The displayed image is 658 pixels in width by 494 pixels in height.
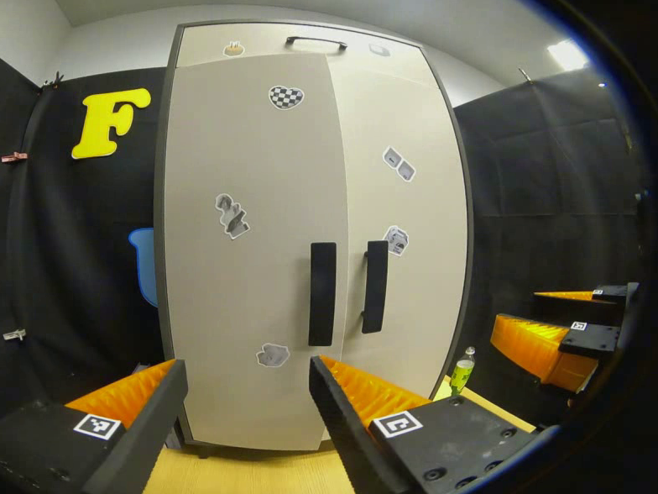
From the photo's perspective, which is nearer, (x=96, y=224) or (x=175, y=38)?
(x=175, y=38)

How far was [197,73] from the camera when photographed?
31.4 cm

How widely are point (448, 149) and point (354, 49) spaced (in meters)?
0.280

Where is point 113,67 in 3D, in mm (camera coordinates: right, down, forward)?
(-773, -838, 571)

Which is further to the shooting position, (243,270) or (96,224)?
(96,224)

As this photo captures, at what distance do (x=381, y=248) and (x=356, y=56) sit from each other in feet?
1.318

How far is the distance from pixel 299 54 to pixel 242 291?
452mm

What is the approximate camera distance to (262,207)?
351mm

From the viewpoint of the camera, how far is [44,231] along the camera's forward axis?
50.6 centimetres

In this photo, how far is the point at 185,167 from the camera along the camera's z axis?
321 mm

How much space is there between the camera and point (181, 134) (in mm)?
315

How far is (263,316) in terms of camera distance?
1.194ft

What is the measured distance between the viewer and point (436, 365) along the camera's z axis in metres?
0.470

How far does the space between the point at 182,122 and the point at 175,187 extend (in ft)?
0.390

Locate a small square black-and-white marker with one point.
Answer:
(97, 426)

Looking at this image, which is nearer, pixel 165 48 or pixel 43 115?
pixel 43 115

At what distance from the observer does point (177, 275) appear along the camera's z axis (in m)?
0.331

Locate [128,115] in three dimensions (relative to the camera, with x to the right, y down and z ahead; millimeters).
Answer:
(-670, -546, 646)
